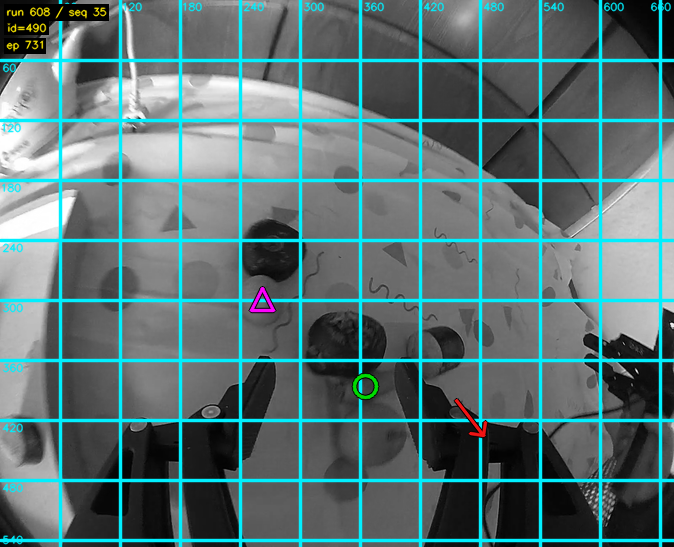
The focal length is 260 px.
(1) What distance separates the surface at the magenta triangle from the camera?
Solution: about 141 millimeters
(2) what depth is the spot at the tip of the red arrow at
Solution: about 60 millimeters
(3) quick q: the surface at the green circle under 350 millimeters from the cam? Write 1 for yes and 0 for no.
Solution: 1
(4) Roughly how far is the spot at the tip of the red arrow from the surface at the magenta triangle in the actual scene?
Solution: about 124 millimeters
